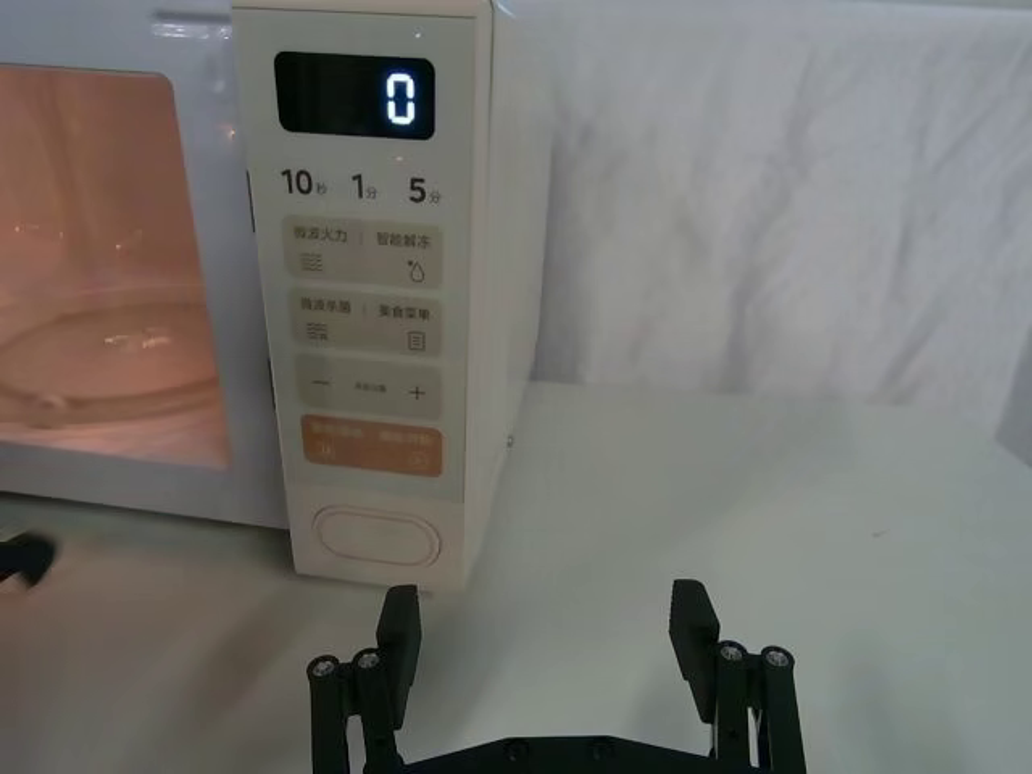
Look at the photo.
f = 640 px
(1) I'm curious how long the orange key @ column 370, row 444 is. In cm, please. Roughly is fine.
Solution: 6 cm
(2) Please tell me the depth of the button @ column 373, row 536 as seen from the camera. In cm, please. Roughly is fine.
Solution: 28 cm
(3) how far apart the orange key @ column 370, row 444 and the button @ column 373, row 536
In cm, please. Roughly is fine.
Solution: 5 cm
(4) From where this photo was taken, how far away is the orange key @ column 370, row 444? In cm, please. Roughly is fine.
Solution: 26 cm
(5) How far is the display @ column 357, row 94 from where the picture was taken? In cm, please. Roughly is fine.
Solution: 20 cm
